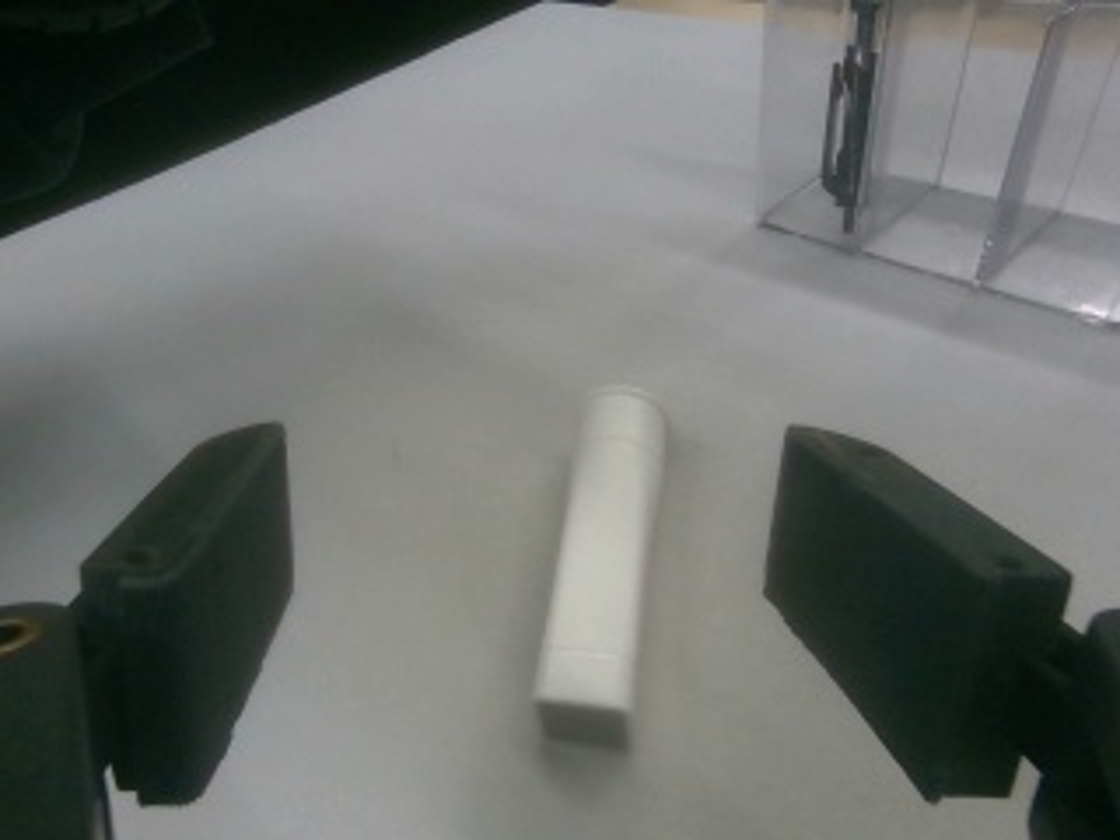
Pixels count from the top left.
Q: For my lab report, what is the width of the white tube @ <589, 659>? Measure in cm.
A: 1.8 centimetres
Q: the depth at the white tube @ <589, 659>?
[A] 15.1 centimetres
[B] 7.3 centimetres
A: A
